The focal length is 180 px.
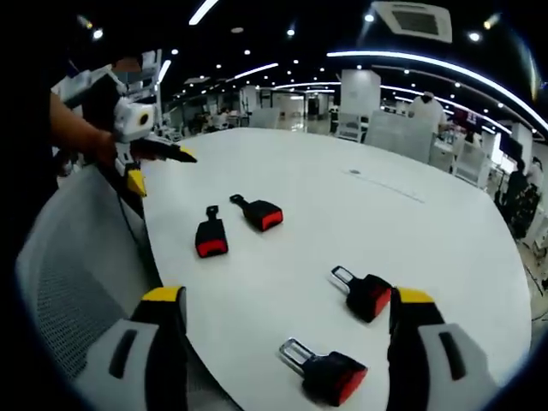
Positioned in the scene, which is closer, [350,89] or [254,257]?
[254,257]

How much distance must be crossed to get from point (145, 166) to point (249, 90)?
6079mm

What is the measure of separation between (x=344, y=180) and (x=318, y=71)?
20.028ft

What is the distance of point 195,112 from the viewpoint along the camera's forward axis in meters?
5.18

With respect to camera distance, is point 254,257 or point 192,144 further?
point 192,144

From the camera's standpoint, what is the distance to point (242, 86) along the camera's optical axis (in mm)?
5272

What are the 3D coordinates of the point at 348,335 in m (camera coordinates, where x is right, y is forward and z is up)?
(0.077, 0.154, -0.139)

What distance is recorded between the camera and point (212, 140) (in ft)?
3.92

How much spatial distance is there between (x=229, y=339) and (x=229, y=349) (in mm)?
13

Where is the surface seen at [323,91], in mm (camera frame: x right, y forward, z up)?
(1463, 5019, 4004)

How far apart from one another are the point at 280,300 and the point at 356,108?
16.667ft

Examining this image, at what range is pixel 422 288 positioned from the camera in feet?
0.61

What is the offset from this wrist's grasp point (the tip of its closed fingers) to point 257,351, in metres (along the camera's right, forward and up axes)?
(-0.027, 0.018, -0.085)

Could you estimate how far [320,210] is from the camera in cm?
37.5

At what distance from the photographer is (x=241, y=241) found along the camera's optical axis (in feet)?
0.97

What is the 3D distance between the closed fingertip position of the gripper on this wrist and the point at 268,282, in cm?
10.8

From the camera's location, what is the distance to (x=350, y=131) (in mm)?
2612

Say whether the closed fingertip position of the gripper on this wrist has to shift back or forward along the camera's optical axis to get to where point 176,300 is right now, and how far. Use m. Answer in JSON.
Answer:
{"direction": "back", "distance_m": 0.043}

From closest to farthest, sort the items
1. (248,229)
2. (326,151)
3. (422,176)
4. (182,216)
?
(248,229) → (182,216) → (422,176) → (326,151)

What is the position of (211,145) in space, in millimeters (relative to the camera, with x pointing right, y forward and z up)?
(-448, 1063, 421)

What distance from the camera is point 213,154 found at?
2.715ft

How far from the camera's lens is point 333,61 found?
356.0cm

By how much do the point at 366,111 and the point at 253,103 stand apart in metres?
3.83

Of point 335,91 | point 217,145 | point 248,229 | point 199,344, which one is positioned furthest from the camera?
point 335,91

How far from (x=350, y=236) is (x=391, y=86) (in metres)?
6.19

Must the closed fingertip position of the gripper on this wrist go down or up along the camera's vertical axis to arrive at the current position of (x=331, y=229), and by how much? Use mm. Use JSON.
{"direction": "up", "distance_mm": 25}

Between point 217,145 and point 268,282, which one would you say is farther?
point 217,145
